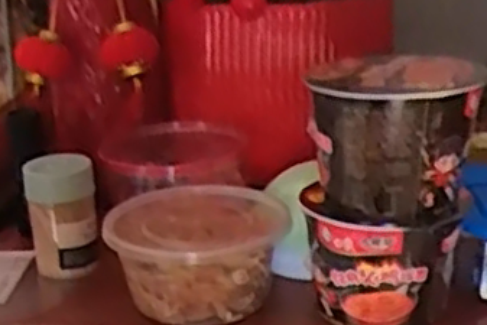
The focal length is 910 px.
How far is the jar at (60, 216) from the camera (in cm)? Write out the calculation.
Endpoints: (55, 153), (71, 279)
Physical span ≈ 9.0 cm
Span in the image = √((71 - 55)² + (279 - 153)²) = 127 px
Distance = focal length · physical span / span in the image = 910 · 9.0 / 127 = 64.5 cm
